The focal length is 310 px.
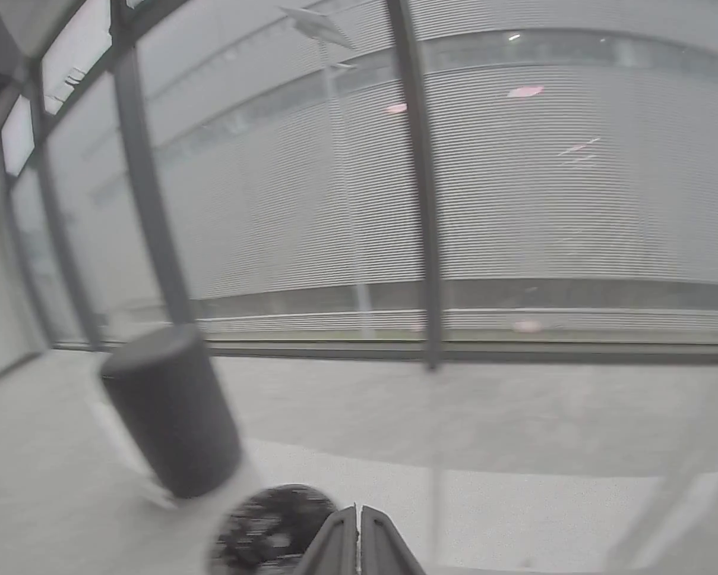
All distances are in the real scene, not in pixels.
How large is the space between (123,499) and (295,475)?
60.3 cm

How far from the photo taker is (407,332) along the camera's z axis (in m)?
1.399

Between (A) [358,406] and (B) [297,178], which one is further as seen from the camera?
(B) [297,178]

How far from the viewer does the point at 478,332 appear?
50.53 inches

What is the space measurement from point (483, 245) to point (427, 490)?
895mm

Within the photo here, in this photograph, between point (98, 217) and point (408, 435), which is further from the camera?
point (98, 217)

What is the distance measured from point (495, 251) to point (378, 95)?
75.3cm

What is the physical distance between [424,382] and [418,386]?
3.6 cm

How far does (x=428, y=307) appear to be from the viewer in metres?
1.168

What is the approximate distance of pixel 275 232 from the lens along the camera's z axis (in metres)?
1.435

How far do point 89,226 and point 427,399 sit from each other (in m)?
2.561

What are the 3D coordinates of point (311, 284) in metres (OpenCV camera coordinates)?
(-0.224, -0.017, 1.463)

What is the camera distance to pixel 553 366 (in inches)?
43.54

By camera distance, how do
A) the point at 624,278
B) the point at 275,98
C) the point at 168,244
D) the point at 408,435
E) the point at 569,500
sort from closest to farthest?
the point at 569,500 → the point at 408,435 → the point at 624,278 → the point at 275,98 → the point at 168,244

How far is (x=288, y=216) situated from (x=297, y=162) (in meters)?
0.244

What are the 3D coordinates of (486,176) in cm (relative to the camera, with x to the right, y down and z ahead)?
(46.1, -41.8, 108.3)

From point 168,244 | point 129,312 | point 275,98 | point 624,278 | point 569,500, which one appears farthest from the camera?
point 129,312

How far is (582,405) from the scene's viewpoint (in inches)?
33.31

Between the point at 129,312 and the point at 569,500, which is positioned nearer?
the point at 569,500

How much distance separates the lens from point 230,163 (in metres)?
1.398

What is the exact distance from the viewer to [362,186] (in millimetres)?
1260

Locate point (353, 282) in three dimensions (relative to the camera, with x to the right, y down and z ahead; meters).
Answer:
(-0.023, -0.025, 1.400)

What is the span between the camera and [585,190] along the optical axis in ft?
3.208
